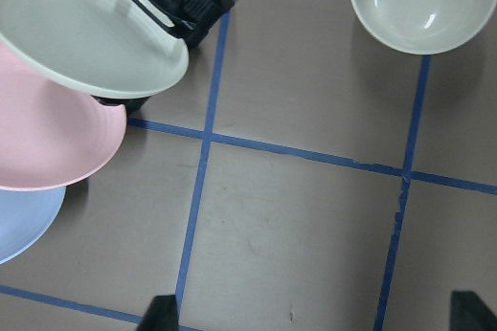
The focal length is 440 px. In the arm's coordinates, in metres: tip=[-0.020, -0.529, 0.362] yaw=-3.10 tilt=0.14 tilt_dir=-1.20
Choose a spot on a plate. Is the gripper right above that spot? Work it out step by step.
Plate: pixel (51, 7)
Where the gripper would land: (304, 197)
Error right in the image: about -0.252 m
Error up in the image: about 0.208 m
Image right, in the arm's axes = (cos(yaw), sin(yaw)) = (cos(-3.10), sin(-3.10)) = (-0.999, -0.042)
Image up, in the arm's axes = (-sin(yaw), cos(yaw)) = (0.042, -0.999)
Move = error right * image right + error up * image up = -0.252 * (-0.999, -0.042) + 0.208 * (0.042, -0.999) = (0.260, -0.197) m
Goal = tip + move = (-0.020, -0.529) + (0.260, -0.197) = (0.240, -0.726) m
Distance to move = sqrt(0.260^2 + (-0.197)^2) = 0.326 m
Lined up (within 0.02 m)? 0.326 >= 0.02, so no
